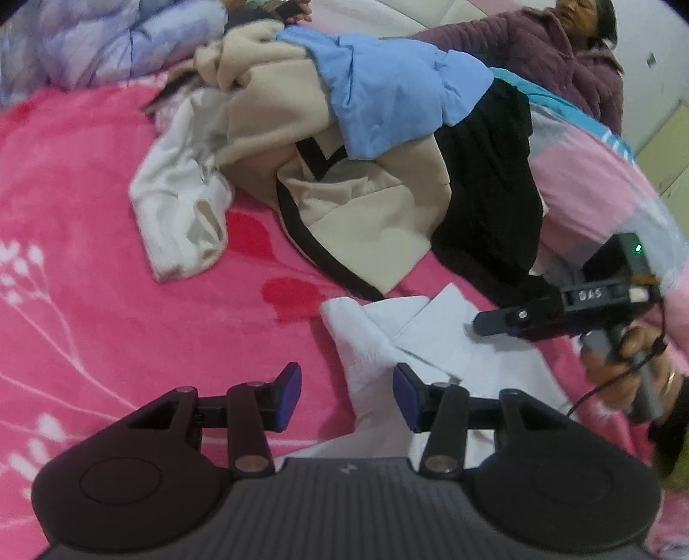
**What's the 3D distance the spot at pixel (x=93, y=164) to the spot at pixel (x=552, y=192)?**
It's about 538 mm.

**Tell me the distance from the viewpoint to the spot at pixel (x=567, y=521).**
The depth is 37 mm.

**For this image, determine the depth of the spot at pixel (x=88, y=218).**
Roughly 161 mm from the viewpoint.

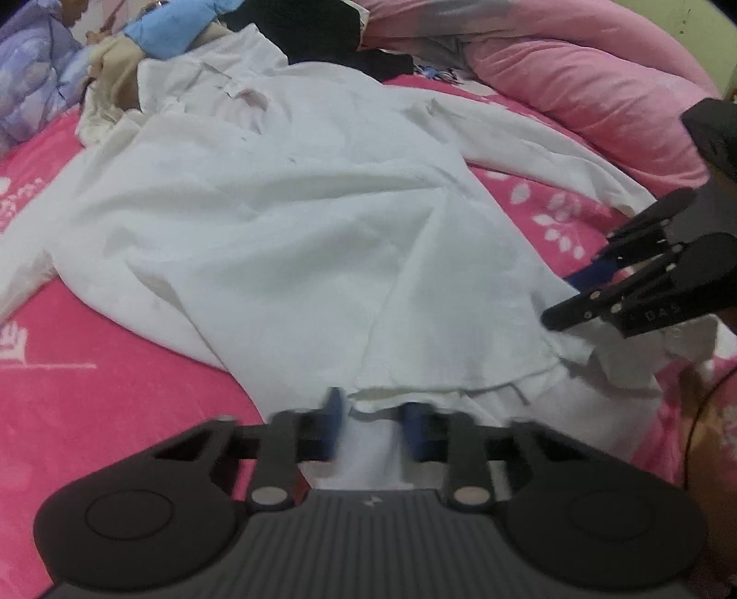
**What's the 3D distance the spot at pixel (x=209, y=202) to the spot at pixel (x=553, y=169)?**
It's about 315 mm.

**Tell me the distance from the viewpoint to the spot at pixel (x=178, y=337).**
The depth is 170 mm.

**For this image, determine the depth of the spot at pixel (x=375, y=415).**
Roughly 157 mm from the viewpoint.

